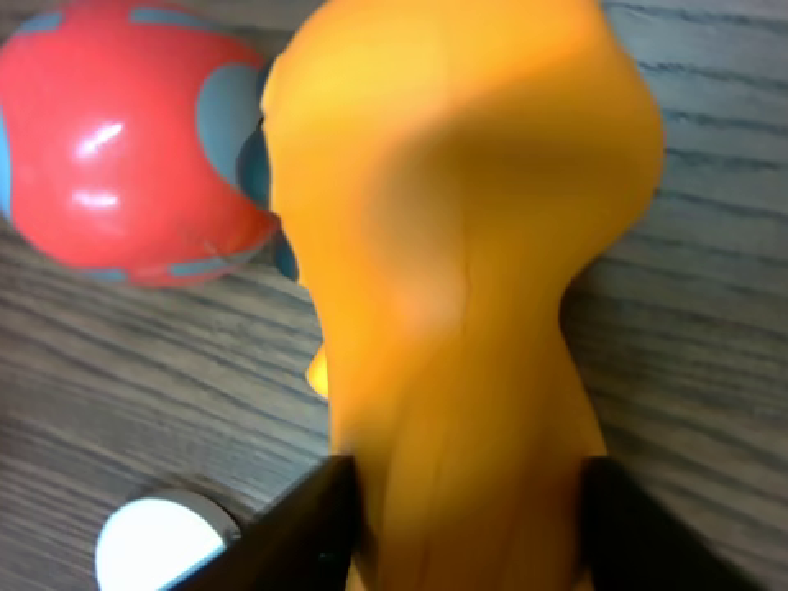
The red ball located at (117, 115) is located eighty-seven millimetres from the end effector's fingertips.
